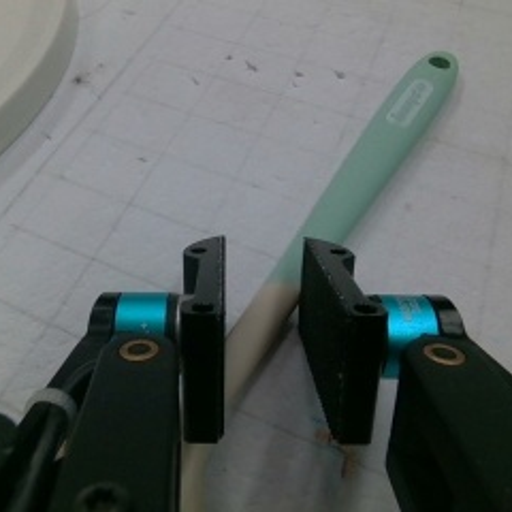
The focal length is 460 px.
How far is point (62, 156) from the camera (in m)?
0.140
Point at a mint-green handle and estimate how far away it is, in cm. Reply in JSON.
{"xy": [406, 112], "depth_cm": 14.3}
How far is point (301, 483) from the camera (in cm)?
9.4
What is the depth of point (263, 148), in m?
0.142
